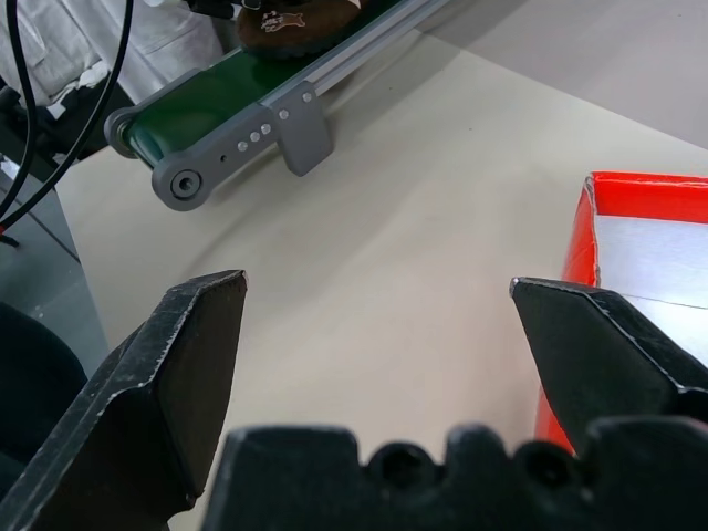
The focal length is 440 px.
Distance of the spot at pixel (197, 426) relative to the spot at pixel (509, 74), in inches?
13.3 inches.
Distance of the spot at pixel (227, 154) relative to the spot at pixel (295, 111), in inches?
2.2 inches.
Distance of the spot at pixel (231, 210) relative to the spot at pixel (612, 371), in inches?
11.1 inches.
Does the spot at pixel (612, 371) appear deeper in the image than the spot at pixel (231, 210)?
Nope.
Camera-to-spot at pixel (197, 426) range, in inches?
2.7 inches.
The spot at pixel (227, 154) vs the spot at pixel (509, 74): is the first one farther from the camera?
Nope.
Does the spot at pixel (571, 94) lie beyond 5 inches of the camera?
Yep.
